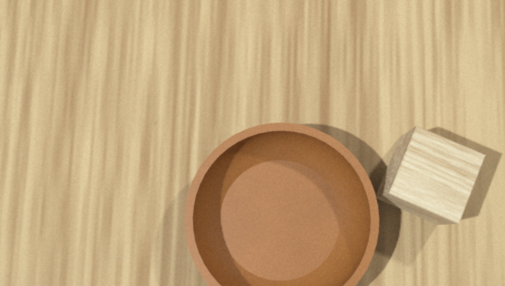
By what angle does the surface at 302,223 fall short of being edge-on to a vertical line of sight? 90 degrees
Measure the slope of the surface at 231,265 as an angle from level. 40 degrees
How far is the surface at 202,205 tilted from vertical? 28 degrees
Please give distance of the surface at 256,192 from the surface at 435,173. 0.099 m
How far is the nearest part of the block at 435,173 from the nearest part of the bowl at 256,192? 0.006 m
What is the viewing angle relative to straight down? 9 degrees
